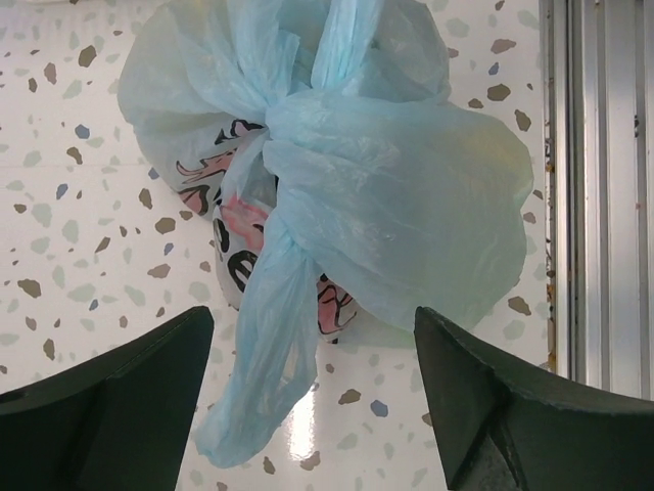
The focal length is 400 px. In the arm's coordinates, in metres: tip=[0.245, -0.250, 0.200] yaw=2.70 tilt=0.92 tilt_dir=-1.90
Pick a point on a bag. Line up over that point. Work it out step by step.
Bag: pixel (403, 188)
Spot straight below the gripper: (317, 311)
Error right in the picture ≈ 0.035 m
Error up in the picture ≈ 0.051 m
Picture right, in the arm's axes = (cos(yaw), sin(yaw)) = (cos(2.70), sin(2.70)) = (-0.904, 0.427)
Picture up, in the arm's axes = (-sin(yaw), cos(yaw)) = (-0.427, -0.904)
Move = error right * picture right + error up * picture up = 0.035 * (-0.904, 0.427) + 0.051 * (-0.427, -0.904) = (-0.053, -0.031) m
Target = tip + move = (0.245, -0.250) + (-0.053, -0.031) = (0.192, -0.281) m
Distance to move = sqrt((-0.053)^2 + (-0.031)^2) = 0.061 m
Lined up before the move (within 0.02 m)? 0.061 >= 0.02, so no
